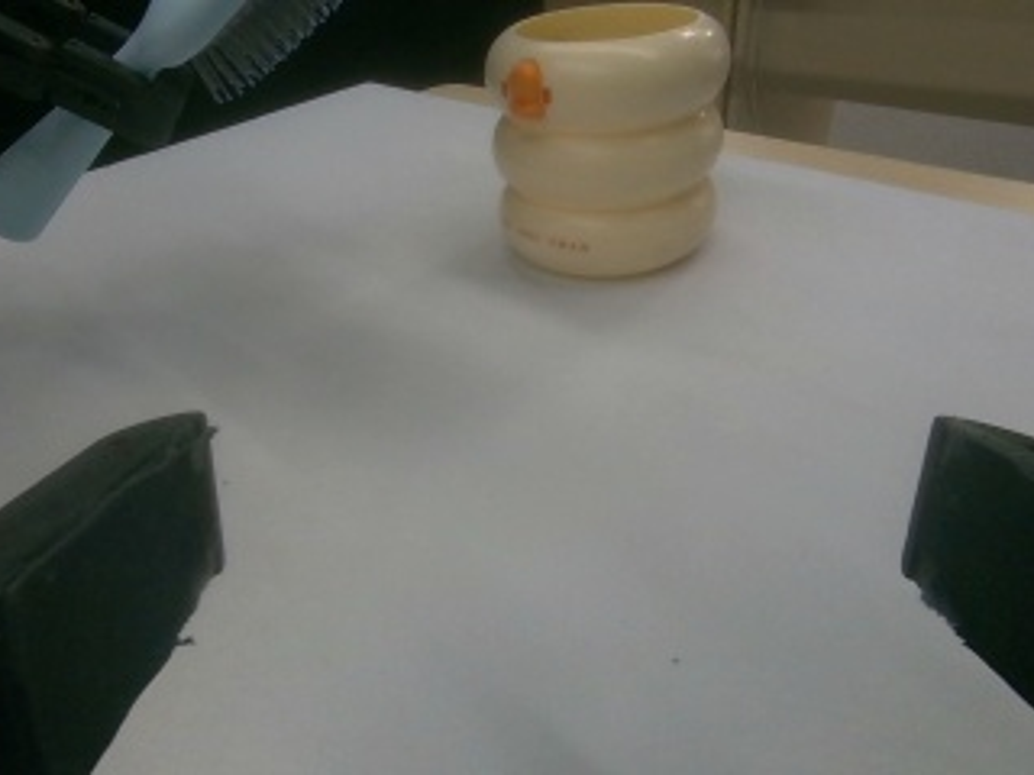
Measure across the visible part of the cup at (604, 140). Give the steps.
Actual size: about 9.9 cm
Endpoints: (492, 140), (722, 140)
Size in the image = 722 - 492 = 230 px
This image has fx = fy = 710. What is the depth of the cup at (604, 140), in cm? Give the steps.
Distance from the camera = focal length * actual size / size in the image = 710 * 9.9 / 230 = 30.6 cm
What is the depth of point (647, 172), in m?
0.289
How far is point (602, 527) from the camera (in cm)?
20.5
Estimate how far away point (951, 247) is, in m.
0.322
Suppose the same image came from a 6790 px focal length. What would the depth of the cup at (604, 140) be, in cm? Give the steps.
Distance from the camera = focal length * actual size / size in the image = 6790 * 9.9 / 230 = 292.3 cm
